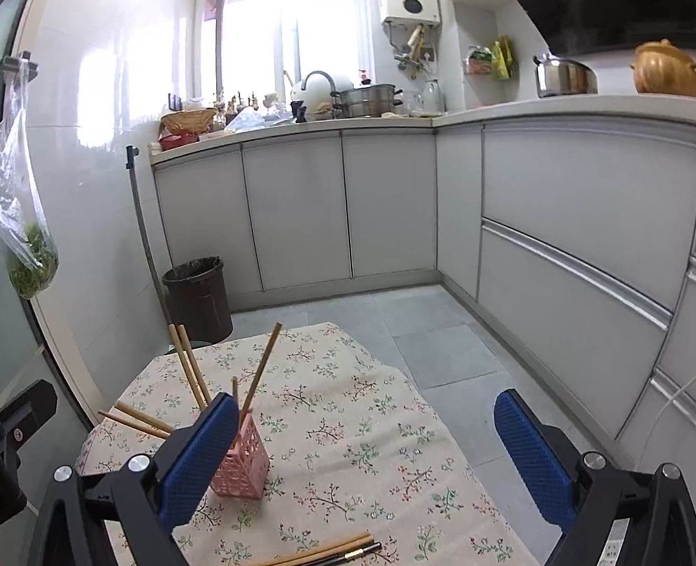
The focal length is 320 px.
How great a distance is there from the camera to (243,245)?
1.314 meters

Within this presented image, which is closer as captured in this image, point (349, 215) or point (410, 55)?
point (349, 215)

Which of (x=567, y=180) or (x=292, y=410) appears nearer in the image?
(x=292, y=410)

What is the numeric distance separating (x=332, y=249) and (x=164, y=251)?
0.755m

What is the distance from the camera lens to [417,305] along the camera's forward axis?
1338 mm

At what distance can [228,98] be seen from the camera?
5.278 feet

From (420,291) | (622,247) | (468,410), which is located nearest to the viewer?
(622,247)

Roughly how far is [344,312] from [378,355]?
0.345 meters

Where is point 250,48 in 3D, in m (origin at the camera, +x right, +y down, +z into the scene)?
(-0.648, -1.521, 1.561)

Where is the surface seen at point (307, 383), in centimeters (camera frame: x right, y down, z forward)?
(-7.1, 17.2, 52.3)

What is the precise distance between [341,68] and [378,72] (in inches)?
9.92

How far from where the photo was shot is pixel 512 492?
1.654ft

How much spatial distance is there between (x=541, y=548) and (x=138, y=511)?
69.1 cm

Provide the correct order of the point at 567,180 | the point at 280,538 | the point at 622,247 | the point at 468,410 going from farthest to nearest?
the point at 468,410
the point at 567,180
the point at 622,247
the point at 280,538

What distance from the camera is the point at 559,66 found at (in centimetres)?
67.5

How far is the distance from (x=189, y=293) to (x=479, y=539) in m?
1.135

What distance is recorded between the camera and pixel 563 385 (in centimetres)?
65.7

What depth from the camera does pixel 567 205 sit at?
59.6cm

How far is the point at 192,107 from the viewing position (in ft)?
4.776

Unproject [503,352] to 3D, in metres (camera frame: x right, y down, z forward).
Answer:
(0.529, 0.231, 0.972)

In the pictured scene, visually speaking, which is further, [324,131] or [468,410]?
[324,131]

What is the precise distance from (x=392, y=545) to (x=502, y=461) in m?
0.469

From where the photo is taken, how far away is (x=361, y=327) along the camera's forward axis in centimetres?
122.0
